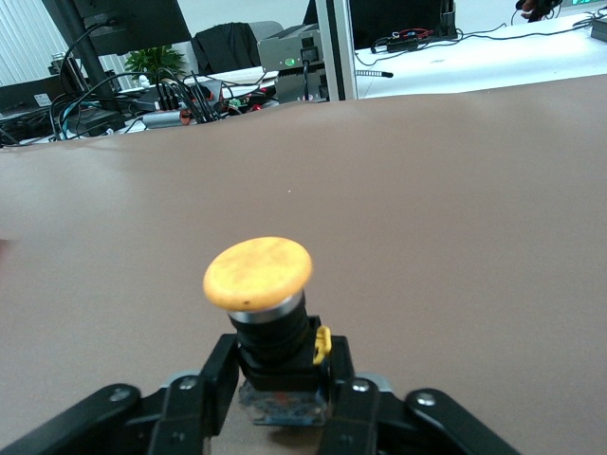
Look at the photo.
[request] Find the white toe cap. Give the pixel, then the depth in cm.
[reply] I can't find the white toe cap in this picture.
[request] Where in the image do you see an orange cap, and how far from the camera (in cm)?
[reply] (258, 273), 12.0 cm
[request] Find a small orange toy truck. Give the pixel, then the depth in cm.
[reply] I don't see a small orange toy truck.
